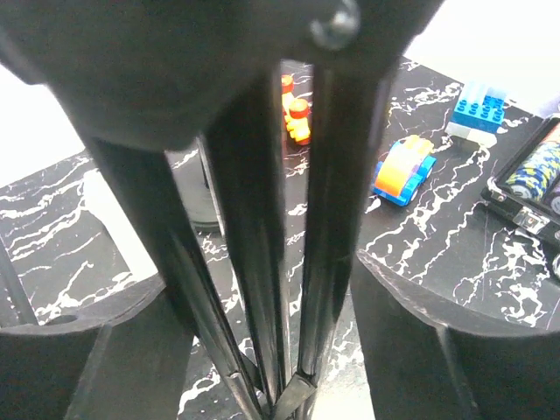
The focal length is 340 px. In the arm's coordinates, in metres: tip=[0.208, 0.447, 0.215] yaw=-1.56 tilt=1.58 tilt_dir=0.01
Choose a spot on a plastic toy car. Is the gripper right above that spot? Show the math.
Plastic toy car: pixel (407, 166)
Spot straight below the gripper: (283, 385)
Gap right in the image: about 0.143 m
Gap up in the image: about 0.214 m
Image right, in the arm's axes = (cos(yaw), sin(yaw)) = (cos(-1.56), sin(-1.56)) = (0.011, -1.000)
Image up, in the arm's axes = (-sin(yaw), cos(yaw)) = (1.000, 0.011)
Move = gap right * image right + gap up * image up = 0.143 * (0.011, -1.000) + 0.214 * (1.000, 0.011) = (0.216, -0.141) m
Target = tip + move = (0.208, 0.447) + (0.216, -0.141) = (0.424, 0.306) m
Length of the move = sqrt(0.216^2 + (-0.141)^2) = 0.258 m
Lined up (within 0.02 m)? 0.258 >= 0.02, so no
